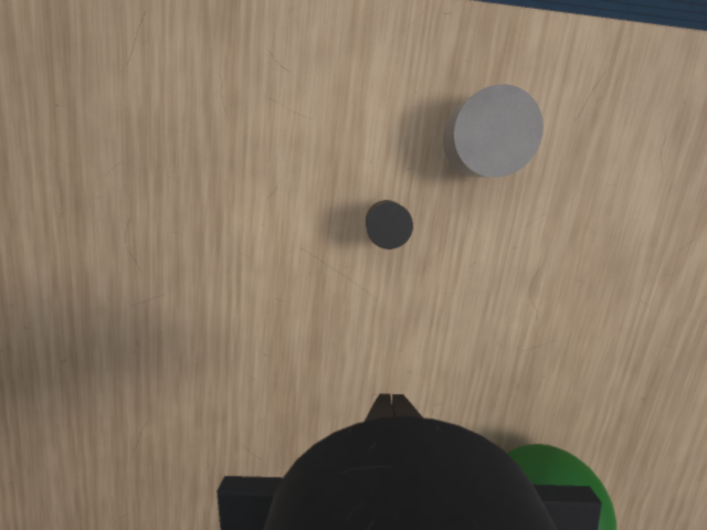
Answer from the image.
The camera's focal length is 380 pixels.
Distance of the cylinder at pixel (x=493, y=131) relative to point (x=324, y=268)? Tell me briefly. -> Best guess: 11.7cm.
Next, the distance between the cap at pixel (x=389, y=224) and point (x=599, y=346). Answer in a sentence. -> The distance is about 15.8cm.
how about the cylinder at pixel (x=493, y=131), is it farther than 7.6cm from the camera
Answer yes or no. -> yes
